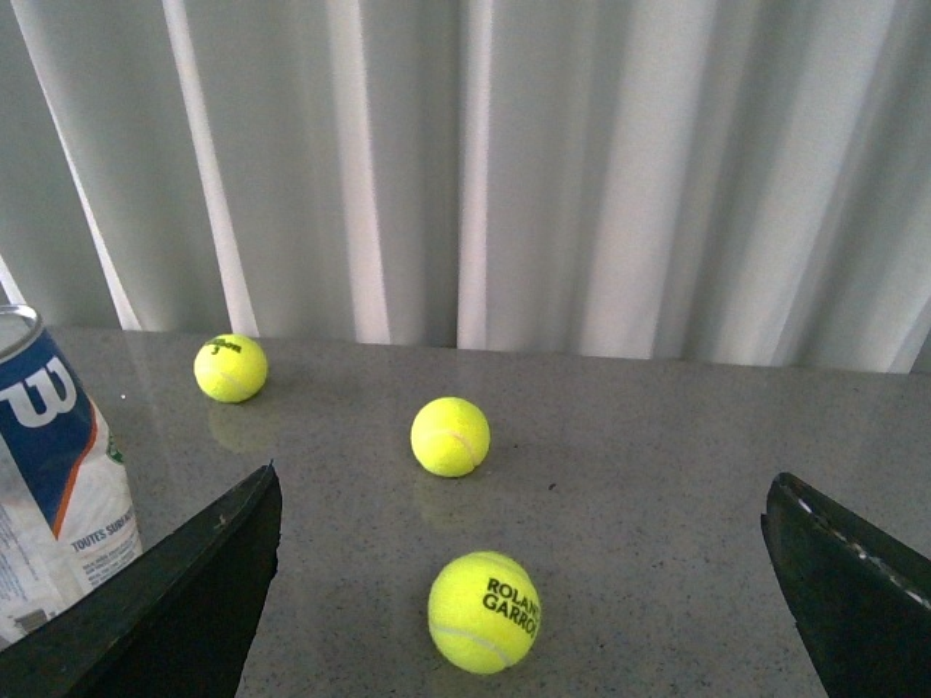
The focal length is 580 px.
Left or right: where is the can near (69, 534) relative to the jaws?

left

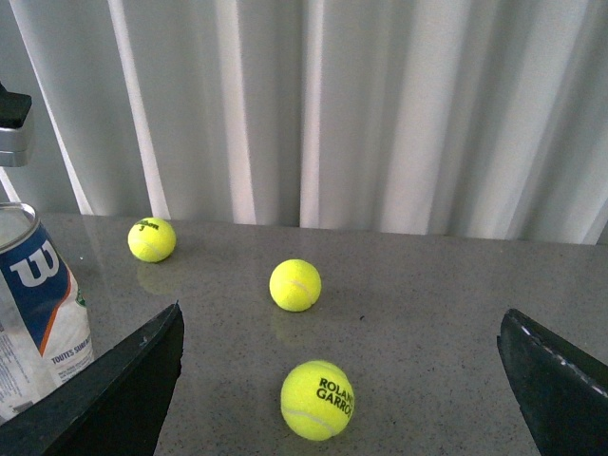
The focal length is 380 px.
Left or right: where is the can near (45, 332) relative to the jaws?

left

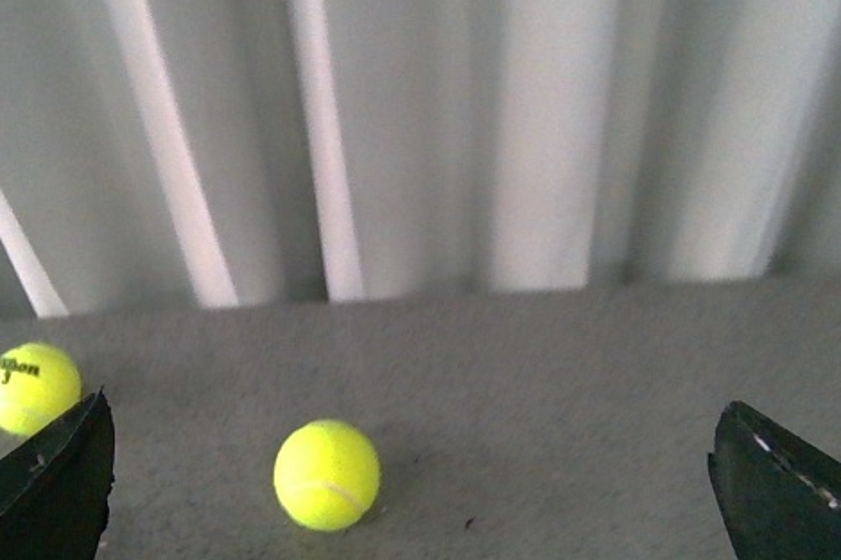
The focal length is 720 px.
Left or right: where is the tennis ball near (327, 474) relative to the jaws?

left

